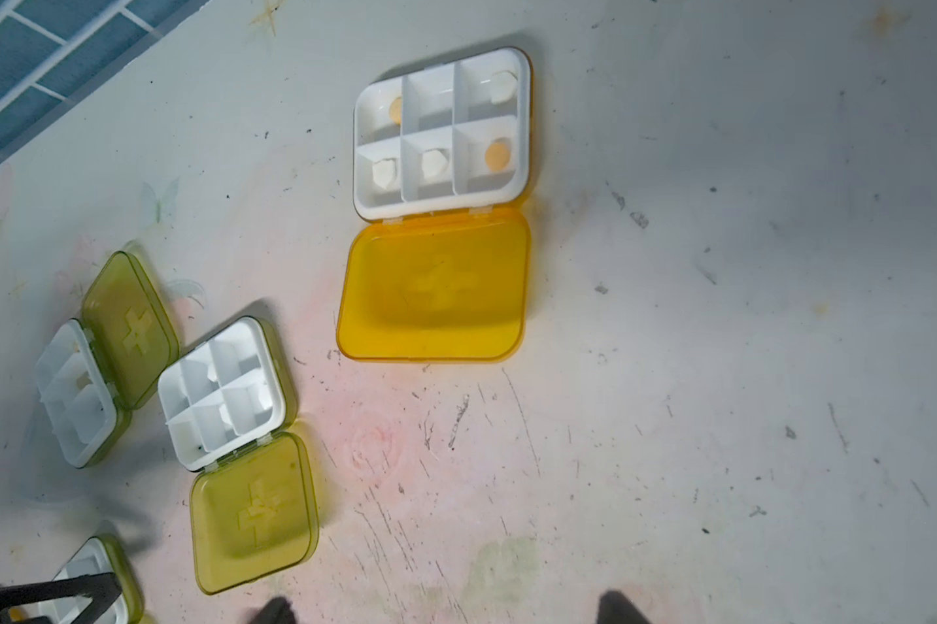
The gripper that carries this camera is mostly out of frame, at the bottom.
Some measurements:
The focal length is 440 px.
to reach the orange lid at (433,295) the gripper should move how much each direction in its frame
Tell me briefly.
Looks like 0.2 cm left, 1.3 cm up and 15.7 cm forward.

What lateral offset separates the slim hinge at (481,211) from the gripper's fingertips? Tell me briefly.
Around 2.2 cm right.

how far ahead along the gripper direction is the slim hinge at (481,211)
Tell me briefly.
Looks like 16.2 cm.

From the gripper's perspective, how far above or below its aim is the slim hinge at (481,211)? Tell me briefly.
About 5.2 cm up.

